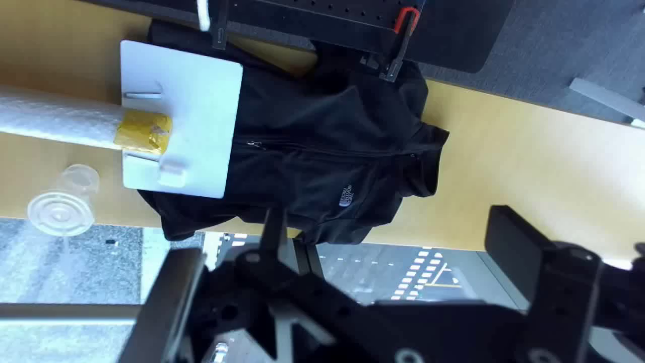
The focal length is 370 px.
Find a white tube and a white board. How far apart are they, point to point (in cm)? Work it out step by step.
White tube: pixel (41, 115), depth ≈ 59.5 cm
White board: pixel (195, 79), depth ≈ 65.1 cm
Gap across the image ≈ 23.9 cm
Depth gap = 65.1 - 59.5 = 5.6 cm
Straight-line distance = √(gap across the image² + depth gap²) = √(23.9² + 5.6²) = 24.5 cm
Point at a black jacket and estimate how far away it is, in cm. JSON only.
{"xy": [336, 150], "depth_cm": 77.8}
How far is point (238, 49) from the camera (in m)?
0.648
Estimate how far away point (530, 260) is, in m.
0.129
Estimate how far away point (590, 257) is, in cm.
11.6
